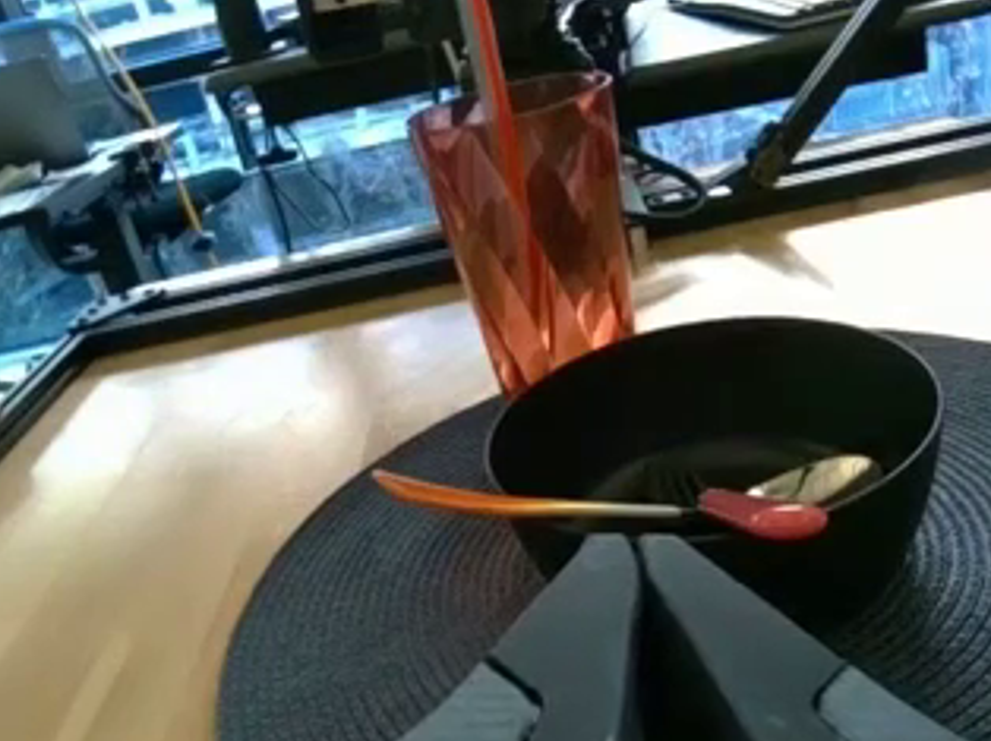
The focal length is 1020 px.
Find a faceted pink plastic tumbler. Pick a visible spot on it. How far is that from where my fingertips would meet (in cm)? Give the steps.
Where the fingertips would meet: at (634, 583), depth ≈ 11.0 cm
Faceted pink plastic tumbler: at (541, 256), depth ≈ 43.8 cm
Ahead = object depth − fingertip depth = 43.8 − 11.0 = 32.8 cm
Right of the fingertips ≈ -0.9 cm
Down from the fingertips ≈ -8.2 cm
Total distance = √(ahead² + right² + down²) = √(32.8² + (-0.9)² + (-8.2)²) = 33.8 cm
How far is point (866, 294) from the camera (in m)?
0.576
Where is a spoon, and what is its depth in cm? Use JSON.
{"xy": [777, 515], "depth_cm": 29.4}
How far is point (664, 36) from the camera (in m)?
1.148
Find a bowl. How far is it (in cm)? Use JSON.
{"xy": [695, 408], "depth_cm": 44.1}
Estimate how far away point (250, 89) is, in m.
1.123
